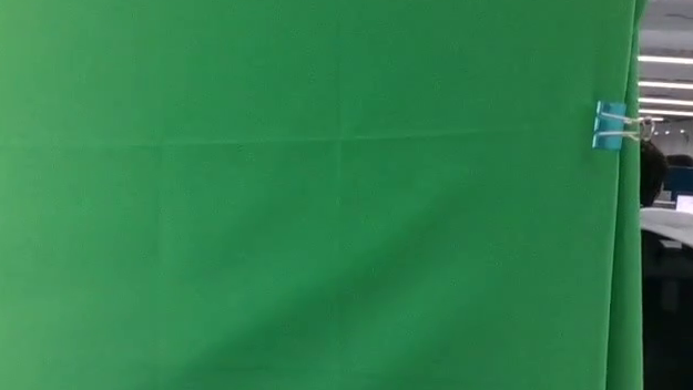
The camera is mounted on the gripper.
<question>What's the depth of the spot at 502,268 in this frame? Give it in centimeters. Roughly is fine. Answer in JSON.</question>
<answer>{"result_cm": 68}</answer>
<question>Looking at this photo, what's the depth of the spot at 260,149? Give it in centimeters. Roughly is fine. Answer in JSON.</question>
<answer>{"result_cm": 69}</answer>
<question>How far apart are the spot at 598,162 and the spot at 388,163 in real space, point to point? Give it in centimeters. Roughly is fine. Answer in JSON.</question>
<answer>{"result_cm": 14}</answer>
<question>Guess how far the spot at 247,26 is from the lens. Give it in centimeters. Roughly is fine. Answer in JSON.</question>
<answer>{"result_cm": 69}</answer>
